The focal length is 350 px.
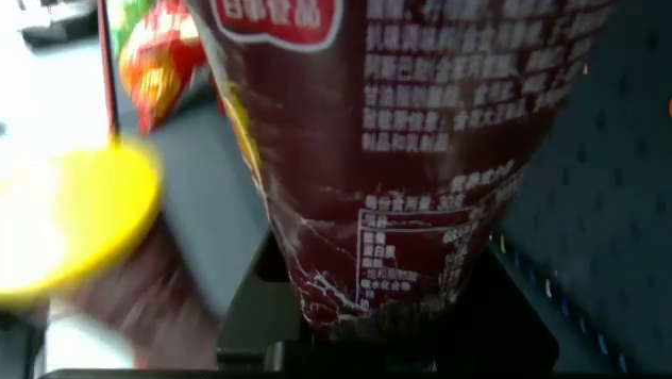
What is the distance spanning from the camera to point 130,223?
124mm

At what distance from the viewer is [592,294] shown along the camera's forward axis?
0.813 feet

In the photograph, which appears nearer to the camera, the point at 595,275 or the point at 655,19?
the point at 655,19

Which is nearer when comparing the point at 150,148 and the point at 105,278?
the point at 105,278

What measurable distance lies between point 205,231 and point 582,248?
0.349m

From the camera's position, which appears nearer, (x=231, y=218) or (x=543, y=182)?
(x=543, y=182)

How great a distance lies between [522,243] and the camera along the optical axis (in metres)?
0.292

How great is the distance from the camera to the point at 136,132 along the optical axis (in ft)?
1.606

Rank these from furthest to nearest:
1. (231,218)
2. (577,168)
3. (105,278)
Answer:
1. (231,218)
2. (577,168)
3. (105,278)

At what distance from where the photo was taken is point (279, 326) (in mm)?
76

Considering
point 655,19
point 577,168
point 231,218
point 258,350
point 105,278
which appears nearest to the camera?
point 258,350

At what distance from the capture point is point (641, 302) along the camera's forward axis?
0.219 meters

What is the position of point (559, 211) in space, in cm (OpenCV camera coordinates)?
(16.3, 1.6, 25.3)

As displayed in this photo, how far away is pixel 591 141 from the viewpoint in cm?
21.8

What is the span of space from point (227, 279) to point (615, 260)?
0.320m

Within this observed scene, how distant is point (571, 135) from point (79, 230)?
275 mm

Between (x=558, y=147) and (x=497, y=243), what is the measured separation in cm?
10.6

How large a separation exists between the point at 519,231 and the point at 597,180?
82mm

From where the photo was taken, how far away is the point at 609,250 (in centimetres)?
22.8

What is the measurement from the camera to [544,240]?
0.889 ft

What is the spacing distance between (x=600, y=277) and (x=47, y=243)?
309 mm

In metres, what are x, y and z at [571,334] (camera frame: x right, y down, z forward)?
(0.176, 0.108, 0.258)

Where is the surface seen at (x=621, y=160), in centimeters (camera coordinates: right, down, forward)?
(17.0, -1.7, 20.6)
